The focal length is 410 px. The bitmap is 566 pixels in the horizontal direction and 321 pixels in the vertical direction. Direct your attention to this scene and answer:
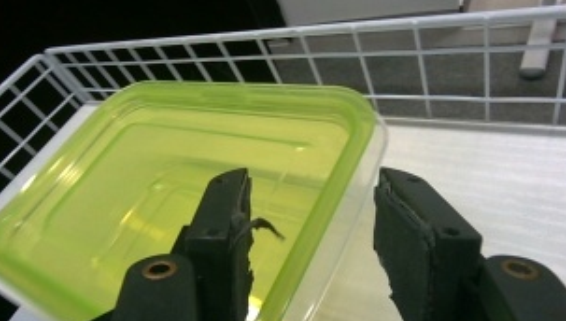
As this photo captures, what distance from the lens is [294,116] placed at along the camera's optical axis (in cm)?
16.3

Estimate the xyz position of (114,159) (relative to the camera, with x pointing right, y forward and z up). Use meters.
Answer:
(-0.080, 0.192, 0.000)

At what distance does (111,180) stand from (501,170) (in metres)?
0.167

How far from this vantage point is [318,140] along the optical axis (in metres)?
0.157

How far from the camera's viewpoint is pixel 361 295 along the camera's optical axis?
0.481 ft

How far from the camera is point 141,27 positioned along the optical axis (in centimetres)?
129.3

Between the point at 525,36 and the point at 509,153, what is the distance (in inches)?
58.70

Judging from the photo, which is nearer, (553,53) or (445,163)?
(445,163)

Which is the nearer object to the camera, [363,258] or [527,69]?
[363,258]

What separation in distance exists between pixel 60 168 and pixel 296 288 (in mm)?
143

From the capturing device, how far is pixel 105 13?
1.198m

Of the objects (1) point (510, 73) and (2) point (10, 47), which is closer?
(2) point (10, 47)

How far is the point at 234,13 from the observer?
1.258m

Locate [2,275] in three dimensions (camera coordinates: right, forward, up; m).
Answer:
(-0.108, 0.153, -0.044)

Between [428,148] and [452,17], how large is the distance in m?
0.054

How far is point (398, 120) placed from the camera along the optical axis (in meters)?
0.198

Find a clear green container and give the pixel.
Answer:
(167,180)

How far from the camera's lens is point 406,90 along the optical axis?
4.645 ft
